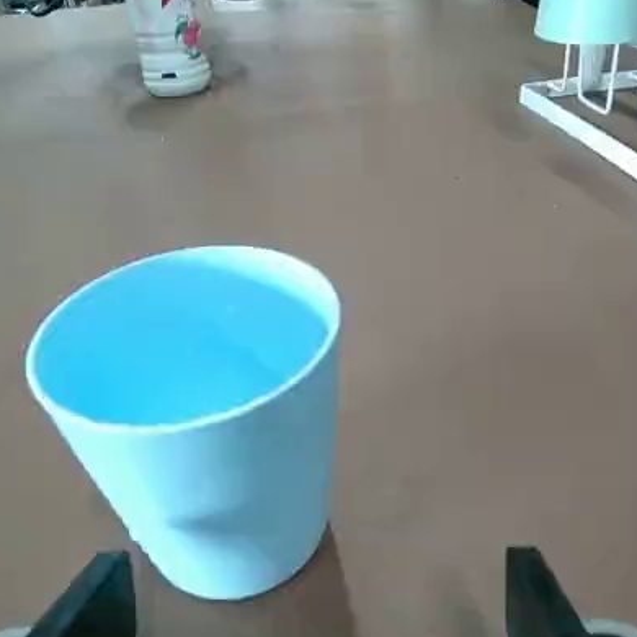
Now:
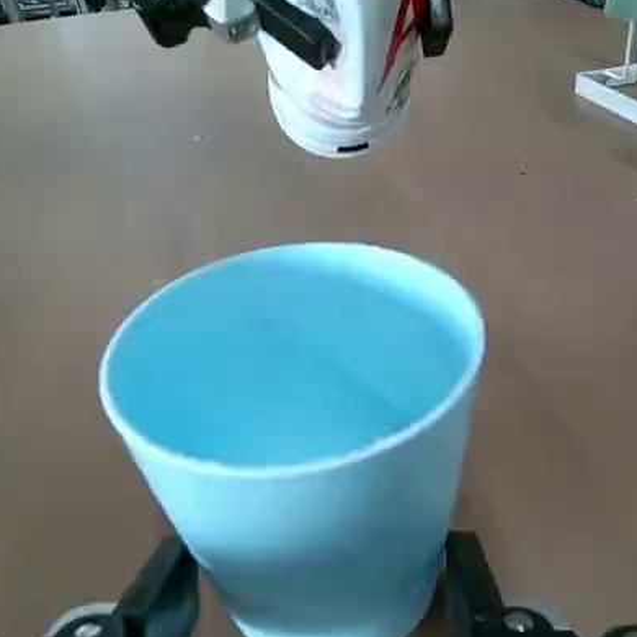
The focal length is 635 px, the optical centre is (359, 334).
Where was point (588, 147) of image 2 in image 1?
[523, 155]
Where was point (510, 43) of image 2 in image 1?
[469, 51]
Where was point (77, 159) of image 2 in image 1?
[53, 157]
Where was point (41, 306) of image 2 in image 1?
[14, 293]
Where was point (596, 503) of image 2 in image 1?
[473, 463]
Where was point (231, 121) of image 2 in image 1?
[199, 123]
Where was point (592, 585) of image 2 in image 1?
[457, 525]
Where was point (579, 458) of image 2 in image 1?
[465, 426]
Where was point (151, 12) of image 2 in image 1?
moved
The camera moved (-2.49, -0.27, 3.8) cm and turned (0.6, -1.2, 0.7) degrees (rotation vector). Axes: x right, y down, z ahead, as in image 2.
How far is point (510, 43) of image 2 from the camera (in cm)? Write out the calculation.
Same point in image 1: (469, 51)
Lens distortion: small
Without the rotation = (469, 51) rotated by (-0.6, 1.2, -0.7) degrees = (479, 56)
Shift in x = 479 - 510 = -31 px
Pixels from centre = 479 - 359 = 120 px
Depth = (focal length * move right - pixels from centre * move ahead) / shift = (635 * (-2.49) - 120 * 3.8) / (-31) = (-1581.15 - 456) / (-31) = -2037.15 / (-31) = 65.7 cm
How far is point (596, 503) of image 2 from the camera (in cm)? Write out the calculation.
Same point in image 1: (473, 463)
Lens distortion: small
Without the rotation = (473, 463) rotated by (-0.6, 1.2, -0.7) degrees = (489, 469)
Shift in x = 489 - 596 = -107 px
Pixels from centre = 489 - 359 = 130 px
Depth = (focal length * move right - pixels from centre * move ahead) / shift = (635 * (-2.49) - 130 * 3.8) / (-107) = (-1581.15 - 494) / (-107) = -2075.15 / (-107) = 19.4 cm
